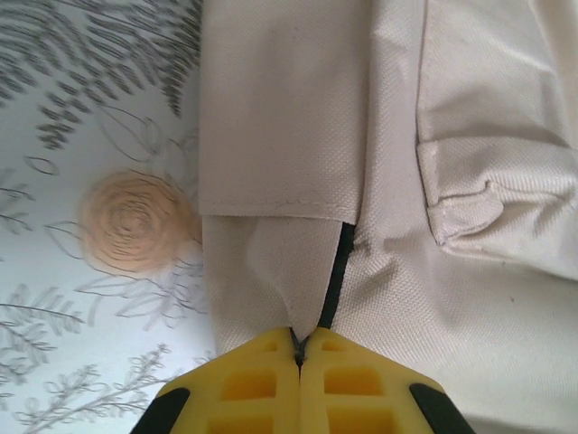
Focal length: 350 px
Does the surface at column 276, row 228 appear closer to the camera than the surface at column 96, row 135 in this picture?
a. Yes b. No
a
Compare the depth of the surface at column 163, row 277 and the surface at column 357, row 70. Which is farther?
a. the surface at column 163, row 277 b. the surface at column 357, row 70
a
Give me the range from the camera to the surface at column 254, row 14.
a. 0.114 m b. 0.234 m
a
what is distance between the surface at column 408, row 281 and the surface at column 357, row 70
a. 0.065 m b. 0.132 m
a
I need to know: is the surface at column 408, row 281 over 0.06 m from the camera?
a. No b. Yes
b
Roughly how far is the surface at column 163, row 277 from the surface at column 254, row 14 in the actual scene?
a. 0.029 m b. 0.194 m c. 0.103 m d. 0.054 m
c
